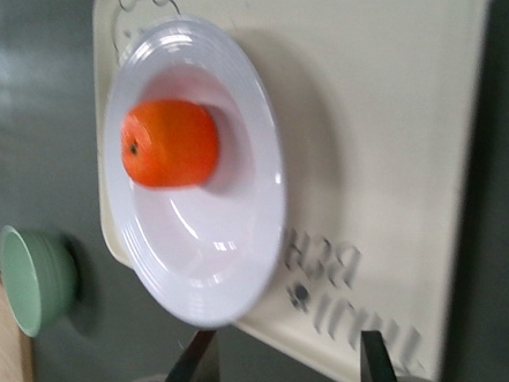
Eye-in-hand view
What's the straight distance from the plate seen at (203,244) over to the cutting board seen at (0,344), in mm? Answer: About 695 mm apart.
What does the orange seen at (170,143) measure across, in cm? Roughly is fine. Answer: Something like 7 cm.
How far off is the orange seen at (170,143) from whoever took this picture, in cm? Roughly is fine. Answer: It's roughly 31 cm from the lens.
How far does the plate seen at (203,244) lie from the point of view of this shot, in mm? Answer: Somewhere near 364 mm.
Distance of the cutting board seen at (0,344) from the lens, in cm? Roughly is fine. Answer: I'd say 81 cm.
